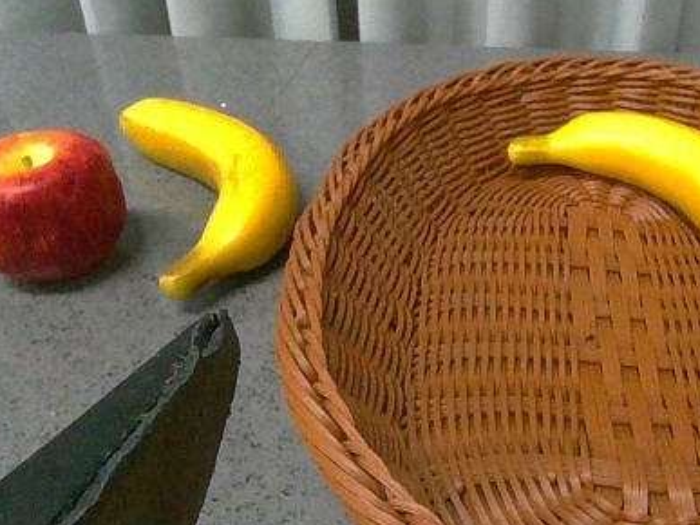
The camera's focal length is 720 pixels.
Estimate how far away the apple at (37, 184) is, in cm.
34.6
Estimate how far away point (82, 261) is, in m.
0.34
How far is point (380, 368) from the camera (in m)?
0.27
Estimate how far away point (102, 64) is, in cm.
58.7
